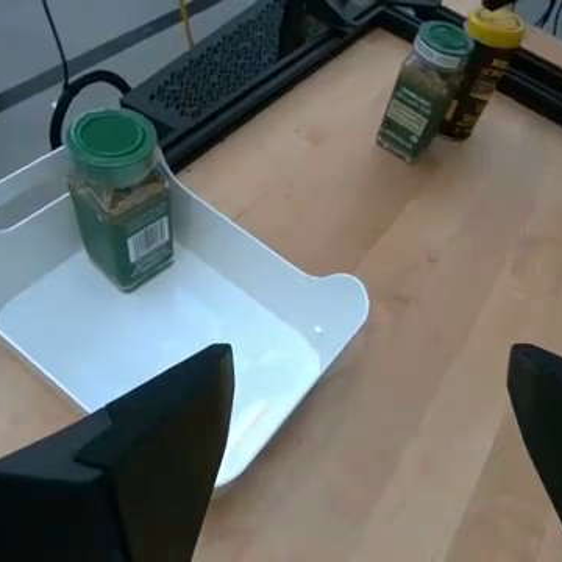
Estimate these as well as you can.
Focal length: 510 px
> Suppose a half-photo thumbnail must exclude the green-lidded spice jar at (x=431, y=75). Which half, left or right, should it show?
left
> Which side of the image centre is crowded by the green-lidded spice jar, right or left?
right
